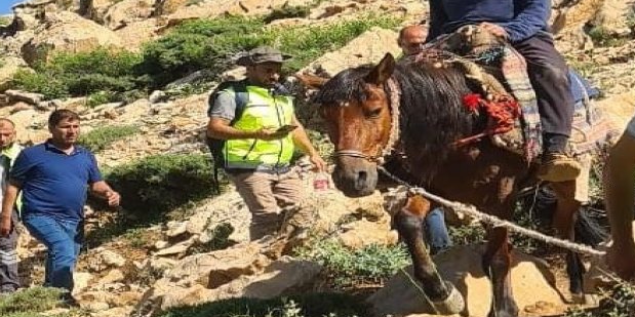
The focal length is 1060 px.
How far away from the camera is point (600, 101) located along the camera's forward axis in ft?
32.1

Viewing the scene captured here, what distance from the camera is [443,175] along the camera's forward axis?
6.13 m

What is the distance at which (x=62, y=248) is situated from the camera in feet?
28.7

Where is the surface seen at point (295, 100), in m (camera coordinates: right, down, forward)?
(-0.27, -0.73, 13.25)

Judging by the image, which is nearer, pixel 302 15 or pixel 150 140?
pixel 150 140

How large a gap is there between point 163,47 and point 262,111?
514 inches

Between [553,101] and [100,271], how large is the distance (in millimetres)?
6740

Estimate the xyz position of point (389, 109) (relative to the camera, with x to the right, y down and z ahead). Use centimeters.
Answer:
(39, -27, 570)

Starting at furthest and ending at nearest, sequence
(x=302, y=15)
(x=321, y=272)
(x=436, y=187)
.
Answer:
(x=302, y=15) → (x=321, y=272) → (x=436, y=187)

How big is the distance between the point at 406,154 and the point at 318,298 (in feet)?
4.30

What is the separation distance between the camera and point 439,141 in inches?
233

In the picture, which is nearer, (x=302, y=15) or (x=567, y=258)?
(x=567, y=258)

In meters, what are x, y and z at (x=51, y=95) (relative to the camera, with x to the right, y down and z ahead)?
(-5.31, -1.25, 21.00)

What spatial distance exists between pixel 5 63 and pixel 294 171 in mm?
18039

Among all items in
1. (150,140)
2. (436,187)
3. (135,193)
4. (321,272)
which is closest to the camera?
(436,187)

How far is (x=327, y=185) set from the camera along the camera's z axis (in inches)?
254

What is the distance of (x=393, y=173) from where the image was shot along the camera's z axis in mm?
6130

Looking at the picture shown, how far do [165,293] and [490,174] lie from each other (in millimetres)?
2852

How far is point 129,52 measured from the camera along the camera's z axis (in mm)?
22974

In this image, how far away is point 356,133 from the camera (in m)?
5.50

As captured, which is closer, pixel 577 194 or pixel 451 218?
pixel 577 194

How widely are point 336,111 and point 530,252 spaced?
2473 millimetres

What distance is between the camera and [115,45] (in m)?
23.8
